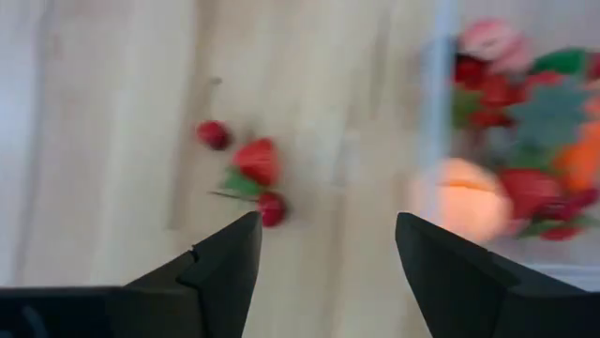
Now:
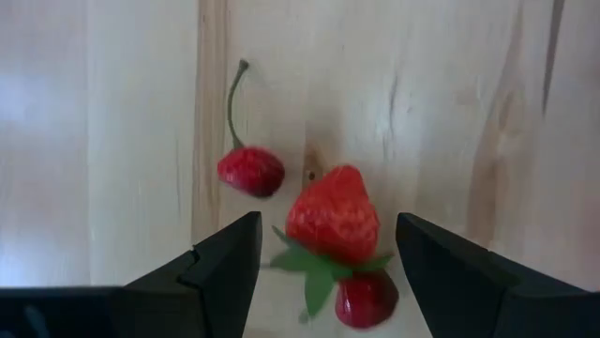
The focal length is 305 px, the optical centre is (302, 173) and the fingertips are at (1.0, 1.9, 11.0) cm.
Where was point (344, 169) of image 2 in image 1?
[265, 139]
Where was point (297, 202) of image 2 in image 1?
[238, 152]
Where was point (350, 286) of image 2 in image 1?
[263, 198]
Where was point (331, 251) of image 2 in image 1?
[254, 178]
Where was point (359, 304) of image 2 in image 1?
[268, 209]
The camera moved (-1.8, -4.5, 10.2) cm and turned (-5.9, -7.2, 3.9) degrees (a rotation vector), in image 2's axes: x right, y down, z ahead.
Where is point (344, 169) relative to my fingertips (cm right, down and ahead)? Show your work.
Match in image 1: (265, 139)
Lens distortion: small
With the camera's turn undone = (265, 139) rotated by (5.9, 7.2, -3.9) degrees = (300, 108)
Shift in y = 108 - 169 = -61 px
Pixels from centre = 108 - 173 = -65 px
Depth = (focal length * move down - pixels from centre * move ahead) / shift = (305 * (-4.5) - (-65) * 10.2) / (-61) = (-1372.5 - (-663)) / (-61) = -709.5 / (-61) = 11.6 cm
Right of the camera = (x - centre x) * depth / focal length = (344 - 302) * 11.6 / 305 = 1.6 cm
Down from the camera = (y - centre y) * depth / focal length = (169 - 173) * 11.6 / 305 = -0.2 cm
Offset = (right, down, depth) - fingertips = (1.6, -0.2, 11.6) - (1.0, 1.9, 11.0) = (0.6, -2.1, 0.6) cm
Would the fingertips close on that exact spot? maybe
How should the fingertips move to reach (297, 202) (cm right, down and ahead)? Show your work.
Match in image 1: (238, 152)
Lens distortion: small
With the camera's turn undone = (238, 152) rotated by (5.9, 7.2, -3.9) degrees = (274, 124)
Shift in y = 124 - 202 = -78 px
Pixels from centre = 124 - 173 = -49 px
Depth = (focal length * move down - pixels from centre * move ahead) / shift = (305 * (-4.5) - (-49) * 10.2) / (-78) = (-1372.5 - (-499.8)) / (-78) = -872.7 / (-78) = 11.2 cm
Right of the camera = (x - centre x) * depth / focal length = (297 - 302) * 11.2 / 305 = -0.2 cm
Down from the camera = (y - centre y) * depth / focal length = (202 - 173) * 11.2 / 305 = 1.1 cm
Offset = (right, down, depth) - fingertips = (-0.2, 1.1, 11.2) - (1.0, 1.9, 11.0) = (-1.2, -0.8, 0.2) cm
Would the fingertips close on that exact spot? maybe
